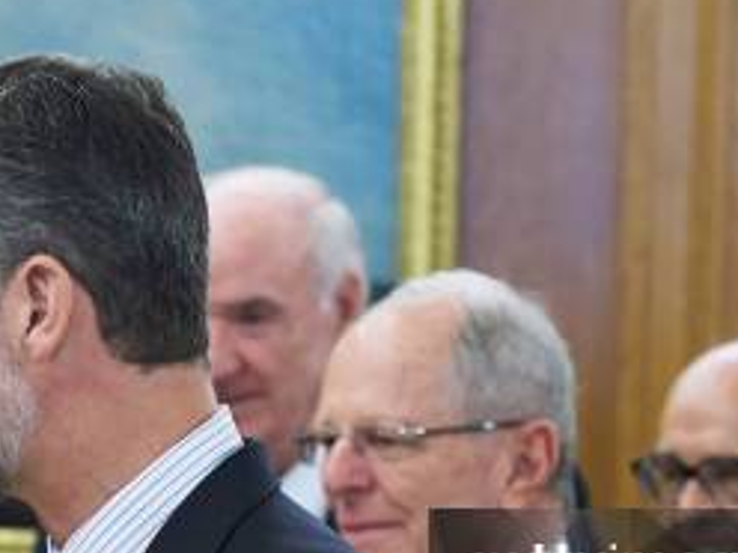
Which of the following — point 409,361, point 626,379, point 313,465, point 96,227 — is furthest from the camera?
point 626,379

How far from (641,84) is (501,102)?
1.15 feet

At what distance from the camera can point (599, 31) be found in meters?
7.10

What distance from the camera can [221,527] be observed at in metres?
2.13

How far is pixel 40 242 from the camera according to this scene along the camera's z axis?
2128 millimetres

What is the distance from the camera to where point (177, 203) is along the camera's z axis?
2168 millimetres

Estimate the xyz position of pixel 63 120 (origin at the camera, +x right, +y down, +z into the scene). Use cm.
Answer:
(-23, -12, 213)

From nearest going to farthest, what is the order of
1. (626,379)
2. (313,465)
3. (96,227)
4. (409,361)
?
(96,227)
(409,361)
(313,465)
(626,379)

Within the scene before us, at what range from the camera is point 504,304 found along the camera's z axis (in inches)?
139

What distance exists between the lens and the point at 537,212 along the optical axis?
708cm

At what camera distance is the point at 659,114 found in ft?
23.0

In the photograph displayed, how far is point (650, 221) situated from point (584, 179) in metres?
0.20

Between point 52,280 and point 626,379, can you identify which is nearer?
point 52,280

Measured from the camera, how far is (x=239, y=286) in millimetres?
4780

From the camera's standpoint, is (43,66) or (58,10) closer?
(43,66)

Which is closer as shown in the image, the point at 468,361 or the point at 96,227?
the point at 96,227

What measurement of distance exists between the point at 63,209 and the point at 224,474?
0.23 meters

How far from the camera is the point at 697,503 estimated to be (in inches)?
180

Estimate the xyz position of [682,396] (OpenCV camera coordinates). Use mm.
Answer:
(507, 195, 4677)

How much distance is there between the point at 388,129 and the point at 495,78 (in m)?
0.29

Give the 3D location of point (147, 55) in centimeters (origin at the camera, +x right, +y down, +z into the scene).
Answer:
(-55, -55, 714)

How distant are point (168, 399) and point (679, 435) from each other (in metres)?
2.53

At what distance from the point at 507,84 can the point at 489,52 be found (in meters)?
0.09
